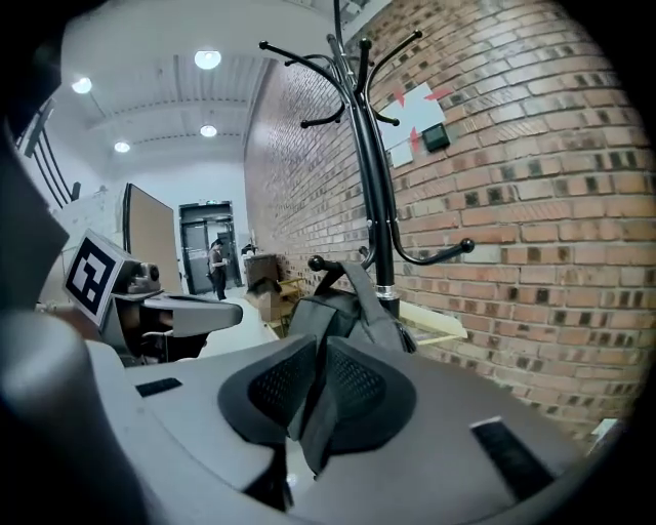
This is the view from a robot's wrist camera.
camera to the spot at x=259, y=274 distance pls
Report lengths in inches. 79 in
Which object, the spot at x=292, y=169 or the pole at x=368, y=173, has more distance to the camera? The spot at x=292, y=169
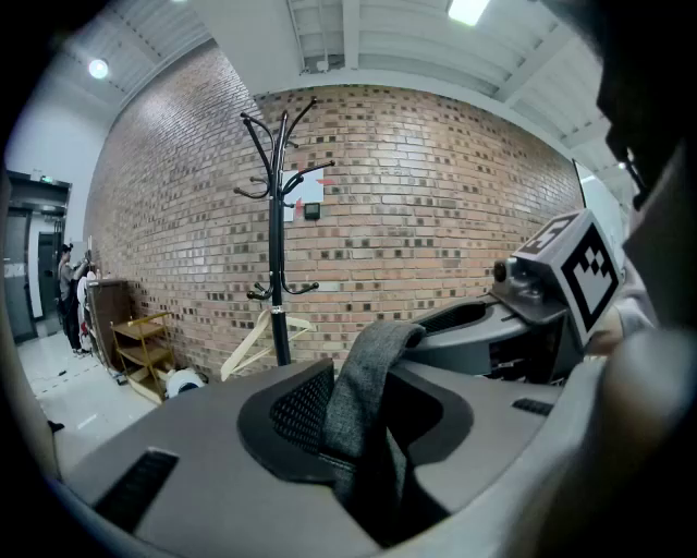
camera to the spot at x=486, y=162 distance pls
Report lengths in inches. 32 in
Which object, the spot at x=398, y=227 or the coat rack at x=273, y=208, has more distance to the camera? The spot at x=398, y=227
